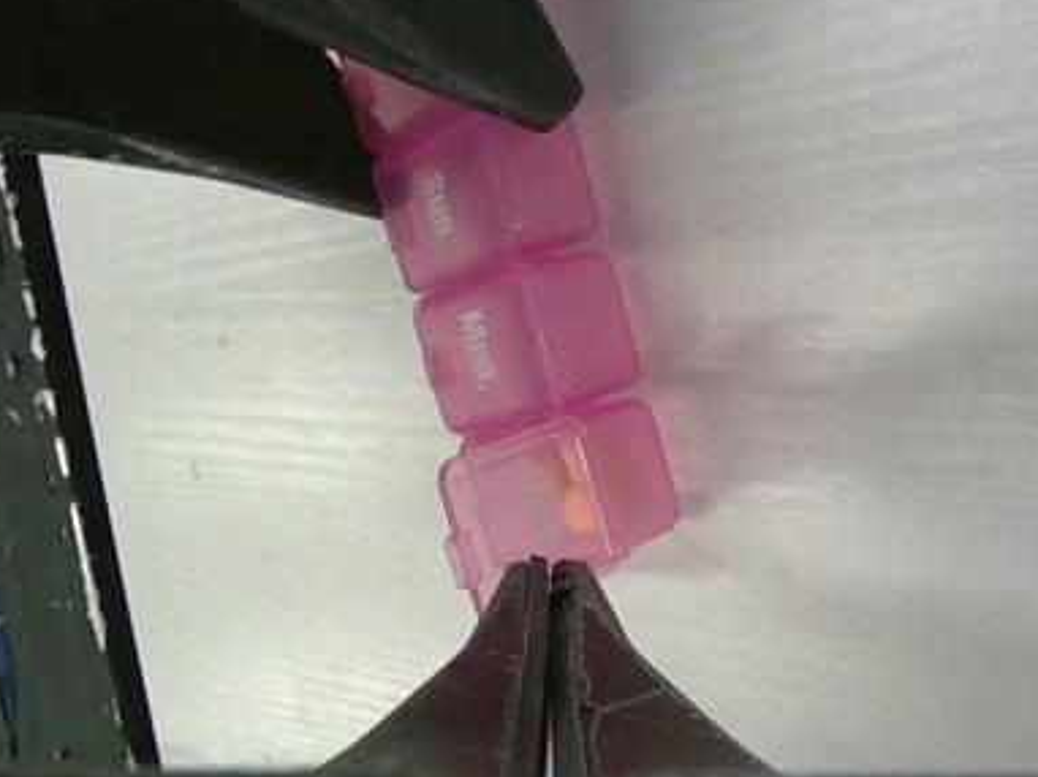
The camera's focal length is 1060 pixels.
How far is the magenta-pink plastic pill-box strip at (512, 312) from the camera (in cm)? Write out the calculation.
Physical size ≈ 3.8 cm
Edge pixels: (419, 333), (618, 289)
Size in the image = √((618 − 419)² + (333 − 289)²) = 204 px
Depth = focal length × physical size ÷ size in the image = 1060 × 3.8 ÷ 204 = 19.7 cm
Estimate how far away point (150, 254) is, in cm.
27.7
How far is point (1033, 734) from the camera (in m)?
0.181
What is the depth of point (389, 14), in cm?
15.0
